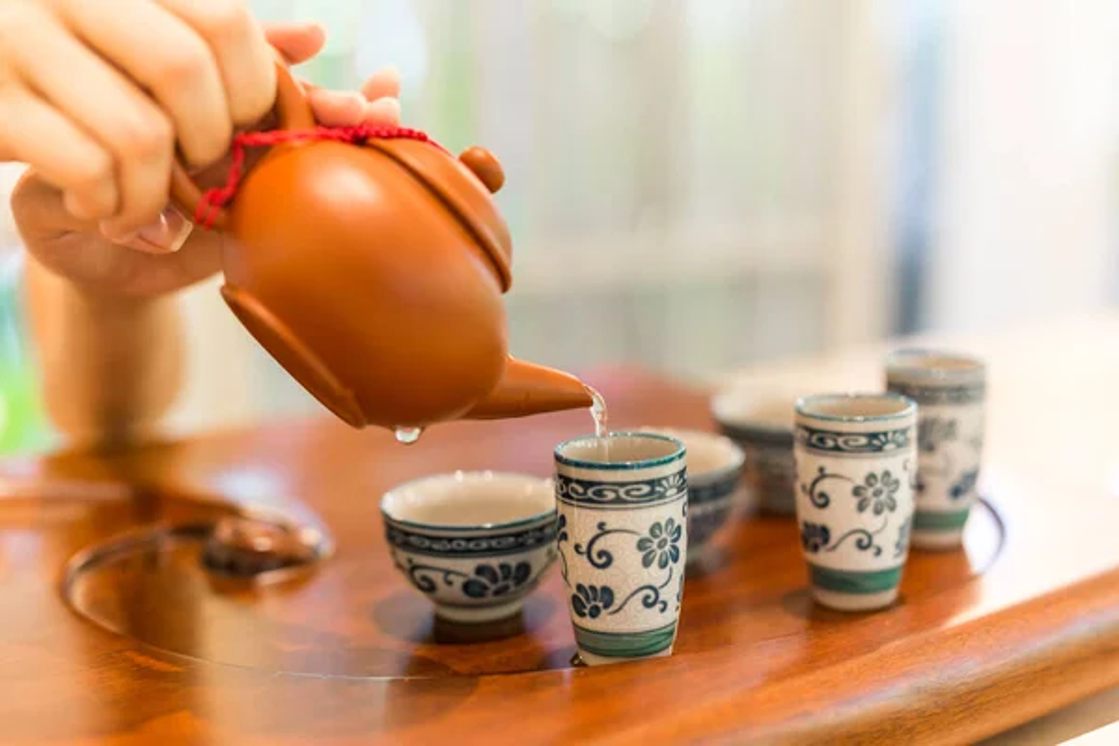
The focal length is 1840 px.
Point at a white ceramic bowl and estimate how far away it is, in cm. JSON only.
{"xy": [472, 539], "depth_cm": 52.3}
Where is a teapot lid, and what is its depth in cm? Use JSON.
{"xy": [461, 191], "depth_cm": 44.7}
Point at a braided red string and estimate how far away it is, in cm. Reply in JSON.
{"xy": [282, 137], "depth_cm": 45.2}
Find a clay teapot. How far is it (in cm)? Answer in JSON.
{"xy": [377, 275], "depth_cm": 43.1}
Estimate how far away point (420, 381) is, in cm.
44.1
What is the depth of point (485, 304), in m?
0.45
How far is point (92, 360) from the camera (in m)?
0.76
